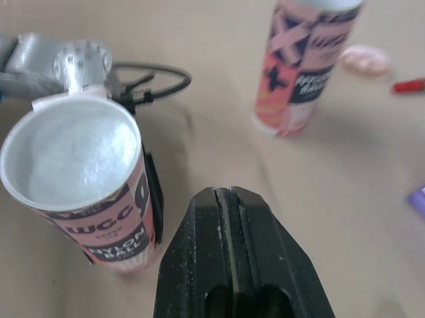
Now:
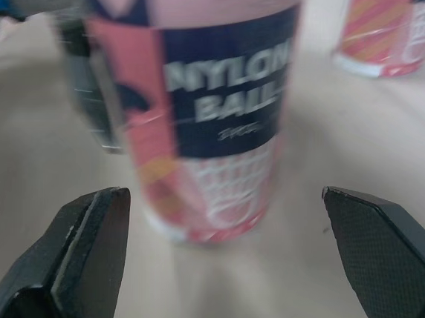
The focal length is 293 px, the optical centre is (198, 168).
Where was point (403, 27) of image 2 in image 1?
[286, 113]
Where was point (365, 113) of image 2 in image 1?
[256, 167]
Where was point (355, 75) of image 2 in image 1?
[262, 131]
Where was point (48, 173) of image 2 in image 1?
hidden
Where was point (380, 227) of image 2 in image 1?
on the gripper
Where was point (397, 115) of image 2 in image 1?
[273, 170]
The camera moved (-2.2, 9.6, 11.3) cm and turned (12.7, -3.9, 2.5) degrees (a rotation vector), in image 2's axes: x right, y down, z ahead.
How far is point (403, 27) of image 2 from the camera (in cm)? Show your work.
In image 1: (286, 113)
Lens distortion: small
Without the rotation = (286, 113) rotated by (-12.7, 3.9, -2.5) degrees = (305, 174)
Parallax in y = 174 - 27 = 147 px
Pixels from centre = 174 - 168 = 6 px
Depth = (focal length * move down - pixels from centre * move ahead) / parallax = (293 * 9.6 - 6 * 11.3) / 147 = (2812.8 - 67.8) / 147 = 2745 / 147 = 18.7 cm
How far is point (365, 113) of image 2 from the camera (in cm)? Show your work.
In image 1: (256, 167)
Lens distortion: small
Without the rotation = (256, 167) rotated by (-12.7, 3.9, -2.5) degrees = (280, 230)
Parallax in y = 230 - 113 = 117 px
Pixels from centre = 230 - 168 = 62 px
Depth = (focal length * move down - pixels from centre * move ahead) / parallax = (293 * 9.6 - 62 * 11.3) / 117 = (2812.8 - 700.6) / 117 = 2112.2 / 117 = 18.1 cm
